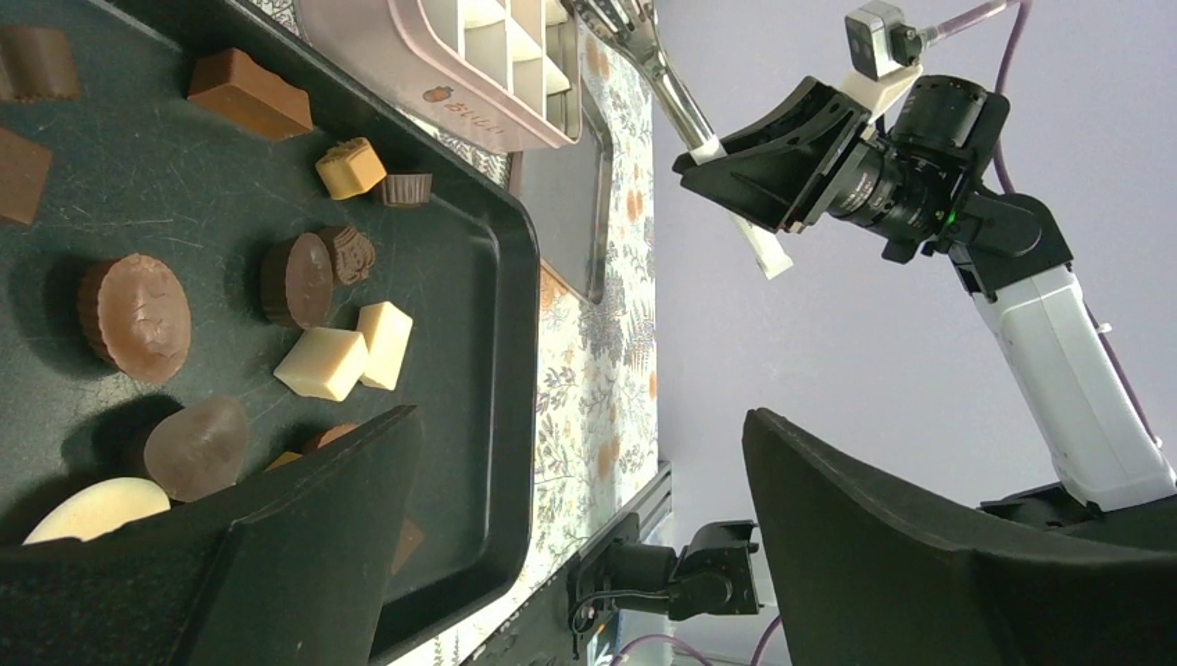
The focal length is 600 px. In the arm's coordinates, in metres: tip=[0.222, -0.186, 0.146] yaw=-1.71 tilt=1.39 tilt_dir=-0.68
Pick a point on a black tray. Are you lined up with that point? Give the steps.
Black tray: at (174, 188)
Where the gripper would land if it went straight down: (226, 413)
Gap right in the picture ≈ -0.013 m
Gap up in the picture ≈ 0.073 m
Picture right, in the arm's axes = (cos(yaw), sin(yaw)) = (cos(-1.71), sin(-1.71)) = (-0.139, -0.990)
Picture up, in the arm's axes = (-sin(yaw), cos(yaw)) = (0.990, -0.139)
Move = gap right × picture right + gap up × picture up = -0.013 × (-0.139, -0.990) + 0.073 × (0.990, -0.139) = (0.074, 0.003) m
Target = tip + move = (0.222, -0.186) + (0.074, 0.003) = (0.296, -0.183) m
Length of the move = √(0.074² + 0.003²) = 0.074 m
Lined up (within 0.02 m)? 0.074 ≥ 0.02, so no
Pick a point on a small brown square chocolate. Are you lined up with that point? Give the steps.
Small brown square chocolate: at (235, 89)
Where the gripper would land if it went straight down: (226, 413)
Gap right in the picture ≈ -0.010 m
Gap up in the picture ≈ 0.106 m
Picture right, in the arm's axes = (cos(yaw), sin(yaw)) = (cos(-1.71), sin(-1.71)) = (-0.139, -0.990)
Picture up, in the arm's axes = (-sin(yaw), cos(yaw)) = (0.990, -0.139)
Move = gap right × picture right + gap up × picture up = -0.010 × (-0.139, -0.990) + 0.106 × (0.990, -0.139) = (0.106, -0.005) m
Target = tip + move = (0.222, -0.186) + (0.106, -0.005) = (0.328, -0.191) m
Length of the move = √(0.106² + (-0.005)²) = 0.106 m
Lined up (within 0.02 m)? 0.106 ≥ 0.02, so no
